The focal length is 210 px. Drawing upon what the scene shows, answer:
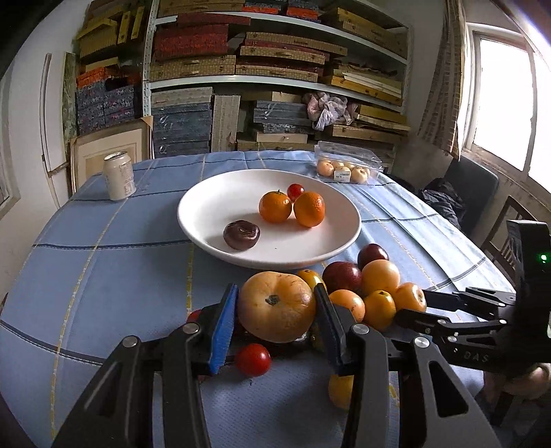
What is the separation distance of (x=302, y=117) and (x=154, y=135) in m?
0.98

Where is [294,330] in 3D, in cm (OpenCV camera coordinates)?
(1.0, 5.2, 10.6)

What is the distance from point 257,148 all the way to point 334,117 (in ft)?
1.83

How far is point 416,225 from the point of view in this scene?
14.00 inches

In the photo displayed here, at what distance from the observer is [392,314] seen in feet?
0.54

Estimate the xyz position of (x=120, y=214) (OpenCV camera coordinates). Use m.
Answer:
(-0.274, -0.035, 0.298)

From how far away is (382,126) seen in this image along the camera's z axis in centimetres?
127.2

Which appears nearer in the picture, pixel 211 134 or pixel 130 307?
pixel 130 307

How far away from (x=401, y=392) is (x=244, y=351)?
4.42 inches

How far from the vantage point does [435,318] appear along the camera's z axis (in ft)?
0.42

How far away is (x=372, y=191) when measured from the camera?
47.0cm

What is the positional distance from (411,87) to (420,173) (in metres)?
0.77

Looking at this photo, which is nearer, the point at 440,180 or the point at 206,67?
the point at 206,67

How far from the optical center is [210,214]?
0.996 ft

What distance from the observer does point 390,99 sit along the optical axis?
1.21 meters

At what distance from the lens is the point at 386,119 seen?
1281 millimetres

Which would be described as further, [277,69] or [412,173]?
[412,173]
